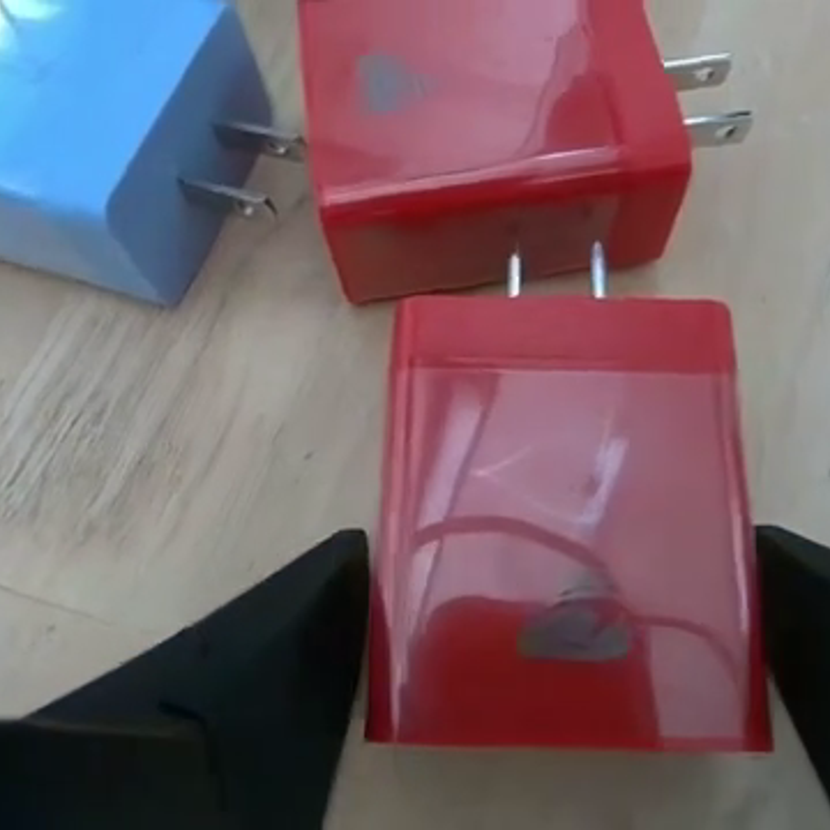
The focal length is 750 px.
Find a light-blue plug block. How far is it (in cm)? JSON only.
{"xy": [5, 118], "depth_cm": 11.1}
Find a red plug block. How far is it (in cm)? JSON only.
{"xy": [503, 137], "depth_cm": 10.8}
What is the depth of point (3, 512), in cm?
11.3
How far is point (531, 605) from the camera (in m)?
0.085
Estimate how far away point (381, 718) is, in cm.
8.2
